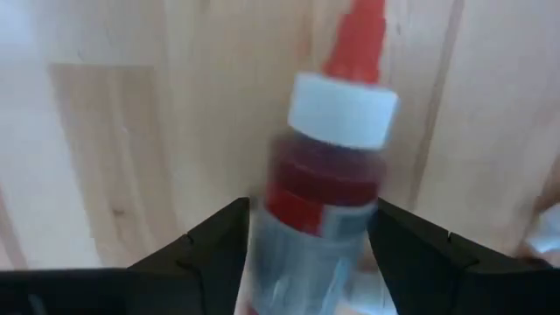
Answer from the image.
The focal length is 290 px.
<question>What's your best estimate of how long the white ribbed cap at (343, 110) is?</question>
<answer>32 millimetres</answer>
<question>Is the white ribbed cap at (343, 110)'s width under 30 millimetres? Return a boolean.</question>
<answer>True</answer>
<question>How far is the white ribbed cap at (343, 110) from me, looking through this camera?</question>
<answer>84 millimetres</answer>
